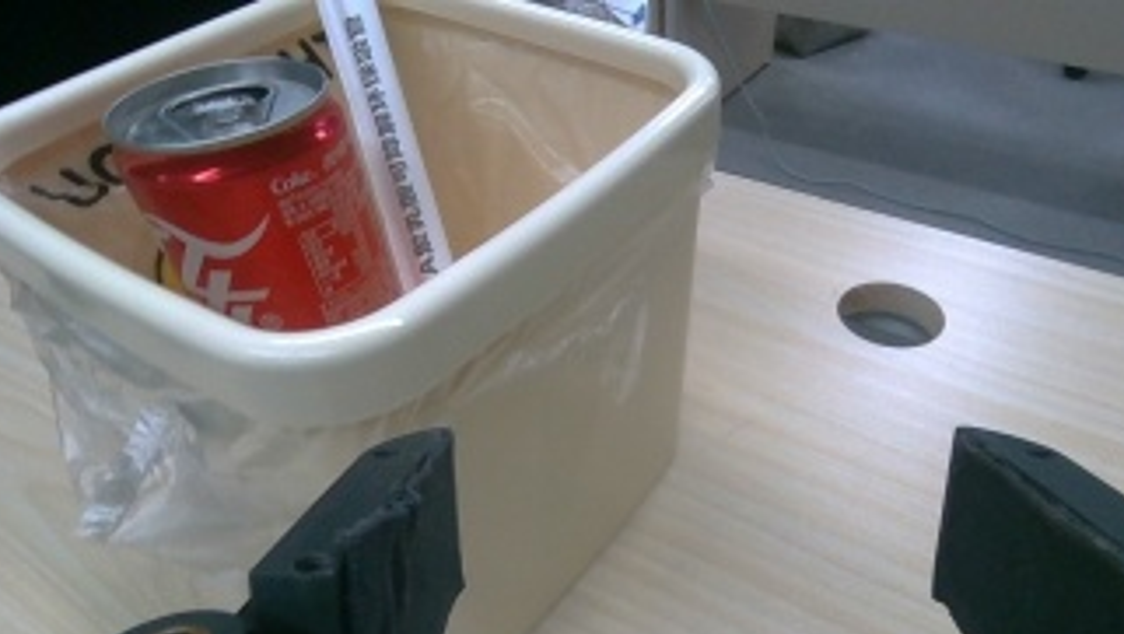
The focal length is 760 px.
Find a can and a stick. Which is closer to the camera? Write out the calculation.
Can: at (264, 211), depth ~ 18.5 cm
Stick: at (386, 141), depth ~ 24.7 cm
Compare the depths: 18.5 < 24.7
Answer: can
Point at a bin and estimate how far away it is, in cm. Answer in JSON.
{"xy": [590, 422], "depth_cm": 21.6}
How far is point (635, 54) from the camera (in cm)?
22.3
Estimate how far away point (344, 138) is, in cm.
19.7
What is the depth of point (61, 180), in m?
0.21
